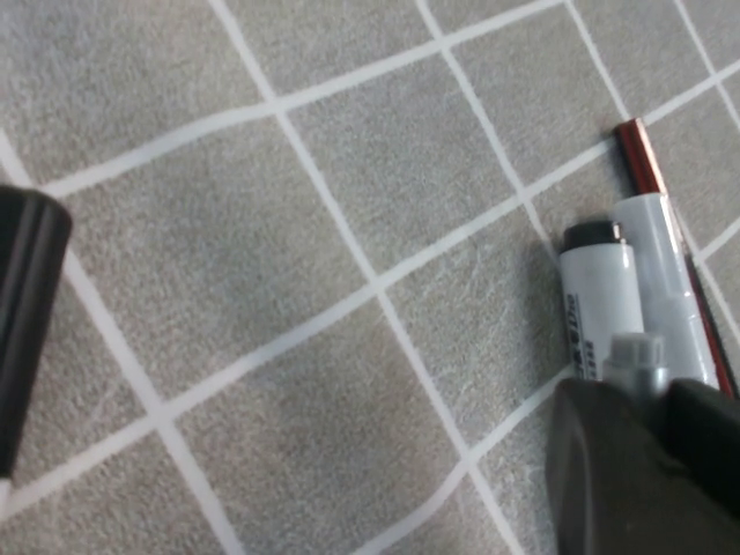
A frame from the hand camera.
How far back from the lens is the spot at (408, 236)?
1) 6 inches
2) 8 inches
1
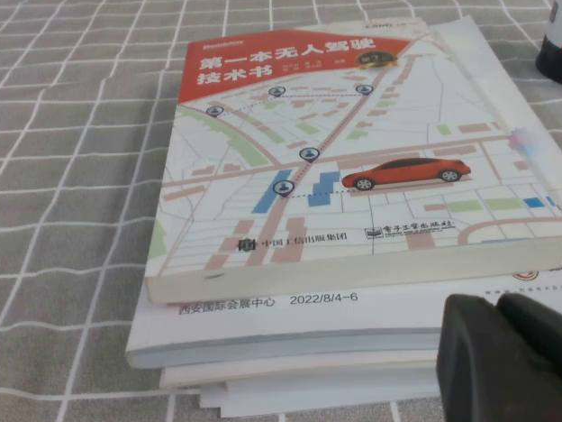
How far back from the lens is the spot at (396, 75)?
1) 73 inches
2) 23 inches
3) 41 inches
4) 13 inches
4
